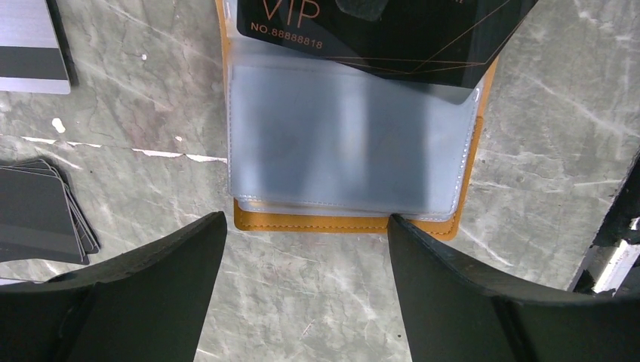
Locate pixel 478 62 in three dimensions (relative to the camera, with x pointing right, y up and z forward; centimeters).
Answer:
(5.3, 4.0, 10.7)

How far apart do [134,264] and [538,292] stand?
0.309 ft

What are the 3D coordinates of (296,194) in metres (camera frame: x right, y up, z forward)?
(-0.009, -0.005, 0.135)

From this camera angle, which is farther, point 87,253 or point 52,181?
point 87,253

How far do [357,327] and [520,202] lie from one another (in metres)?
0.110

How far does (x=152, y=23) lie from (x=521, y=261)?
0.196m

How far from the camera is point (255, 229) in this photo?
153 millimetres

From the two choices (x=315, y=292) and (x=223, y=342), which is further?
(x=223, y=342)

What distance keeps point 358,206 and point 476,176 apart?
0.053m

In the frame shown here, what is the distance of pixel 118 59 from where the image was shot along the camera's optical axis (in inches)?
5.43

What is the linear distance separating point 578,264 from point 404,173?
102 mm

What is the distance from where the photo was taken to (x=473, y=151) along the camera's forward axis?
13.4cm

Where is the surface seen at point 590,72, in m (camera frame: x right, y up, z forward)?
(0.100, 0.041, 0.119)

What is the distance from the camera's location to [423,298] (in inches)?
3.89

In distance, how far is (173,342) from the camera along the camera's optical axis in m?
0.097

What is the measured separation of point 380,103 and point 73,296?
0.104 m

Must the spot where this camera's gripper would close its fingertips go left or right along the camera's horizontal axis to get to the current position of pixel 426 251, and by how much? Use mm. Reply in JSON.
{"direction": "right", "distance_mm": 38}

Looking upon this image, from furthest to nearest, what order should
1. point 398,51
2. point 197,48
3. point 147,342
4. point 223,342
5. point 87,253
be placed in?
point 223,342, point 87,253, point 197,48, point 398,51, point 147,342

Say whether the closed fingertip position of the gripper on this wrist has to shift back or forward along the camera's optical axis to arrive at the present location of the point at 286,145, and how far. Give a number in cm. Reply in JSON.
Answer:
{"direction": "back", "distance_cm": 2.1}

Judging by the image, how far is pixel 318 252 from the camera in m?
0.168

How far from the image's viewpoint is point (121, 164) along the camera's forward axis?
0.160 m

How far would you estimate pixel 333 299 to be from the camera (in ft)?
0.594

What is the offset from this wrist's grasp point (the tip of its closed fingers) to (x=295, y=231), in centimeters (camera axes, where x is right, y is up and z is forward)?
(-0.5, -0.5, 0.5)

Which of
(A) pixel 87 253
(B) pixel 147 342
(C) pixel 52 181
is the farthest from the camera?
(A) pixel 87 253

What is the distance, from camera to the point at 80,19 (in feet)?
0.435

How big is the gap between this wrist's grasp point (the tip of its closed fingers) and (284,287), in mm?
54

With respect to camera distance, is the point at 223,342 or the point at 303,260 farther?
the point at 223,342
